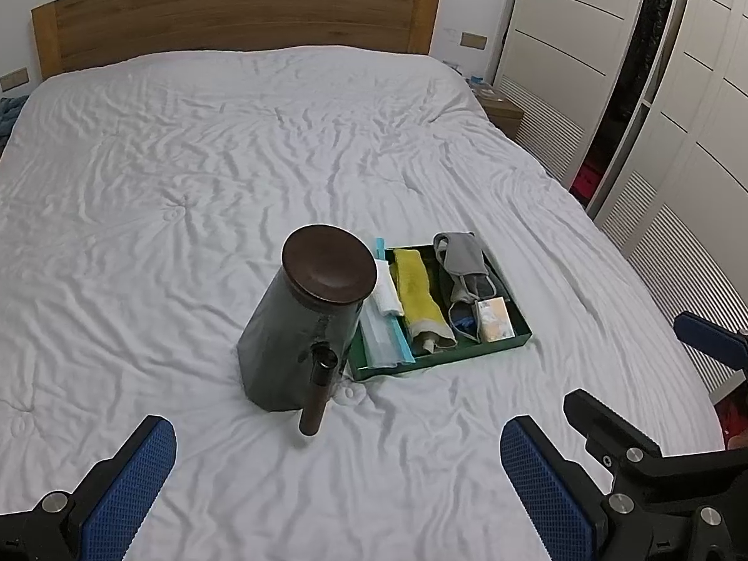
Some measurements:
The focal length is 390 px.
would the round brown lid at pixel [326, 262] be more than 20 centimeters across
no
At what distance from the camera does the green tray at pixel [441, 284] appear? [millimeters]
596
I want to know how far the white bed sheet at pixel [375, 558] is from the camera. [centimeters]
36.0
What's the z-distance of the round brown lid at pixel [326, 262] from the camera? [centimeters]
33.6
